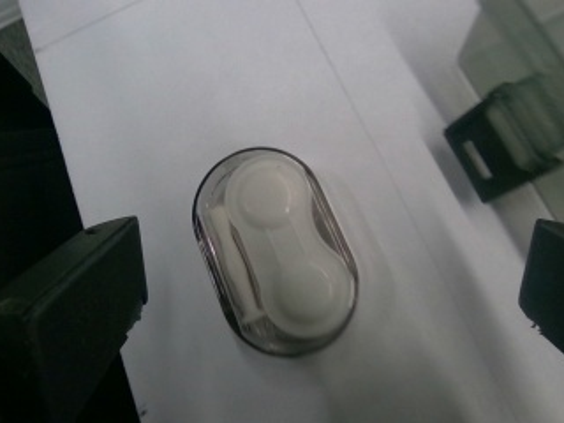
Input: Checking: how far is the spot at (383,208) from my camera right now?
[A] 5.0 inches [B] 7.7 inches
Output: A
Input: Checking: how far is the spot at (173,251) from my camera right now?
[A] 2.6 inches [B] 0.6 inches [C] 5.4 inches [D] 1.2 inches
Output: C
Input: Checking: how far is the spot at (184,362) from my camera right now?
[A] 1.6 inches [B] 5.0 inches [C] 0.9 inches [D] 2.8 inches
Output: B
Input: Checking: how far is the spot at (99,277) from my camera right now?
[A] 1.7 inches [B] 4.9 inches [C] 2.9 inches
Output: C
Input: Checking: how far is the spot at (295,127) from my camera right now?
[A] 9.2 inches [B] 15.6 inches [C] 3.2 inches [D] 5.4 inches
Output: D
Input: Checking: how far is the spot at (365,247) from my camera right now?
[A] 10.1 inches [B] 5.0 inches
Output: B
